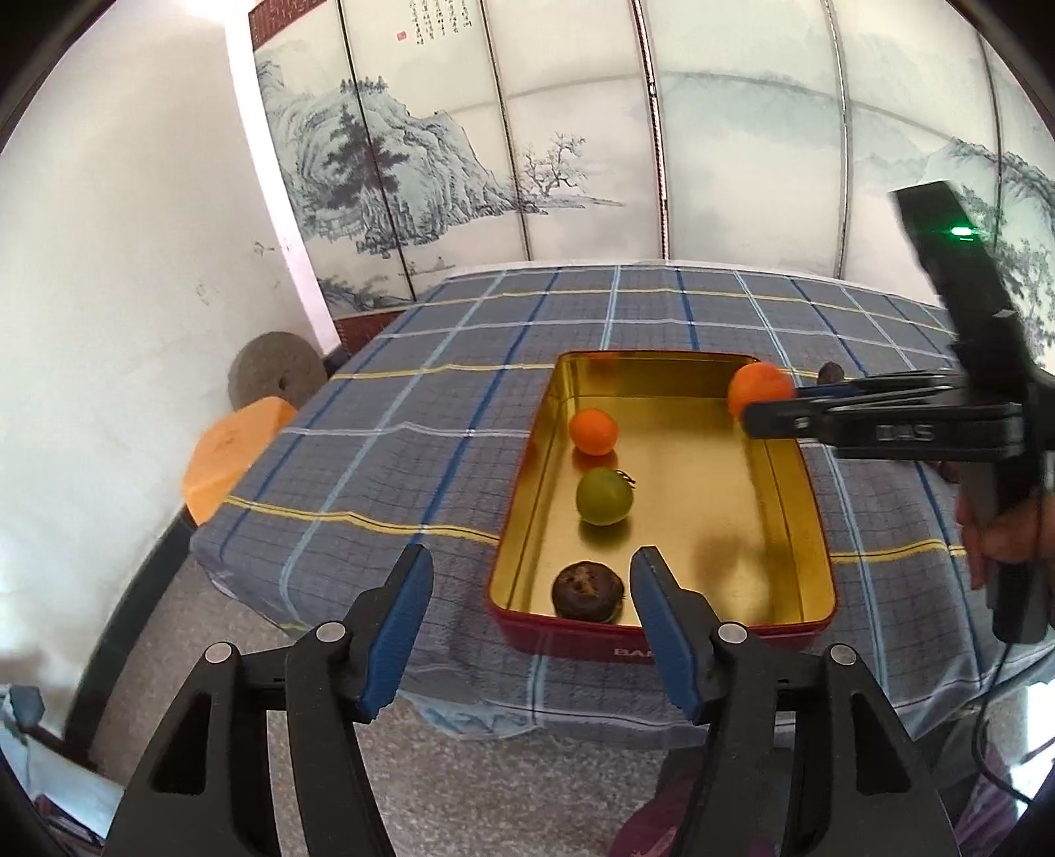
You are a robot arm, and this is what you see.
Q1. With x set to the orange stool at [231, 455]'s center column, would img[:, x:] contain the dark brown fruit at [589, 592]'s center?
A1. yes

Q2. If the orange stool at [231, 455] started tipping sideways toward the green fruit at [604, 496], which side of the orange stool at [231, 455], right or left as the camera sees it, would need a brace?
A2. right

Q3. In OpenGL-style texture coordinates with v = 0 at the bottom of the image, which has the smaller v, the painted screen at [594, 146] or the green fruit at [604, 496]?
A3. the green fruit

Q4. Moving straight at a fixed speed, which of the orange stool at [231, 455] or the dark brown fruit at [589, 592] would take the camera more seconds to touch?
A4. the orange stool

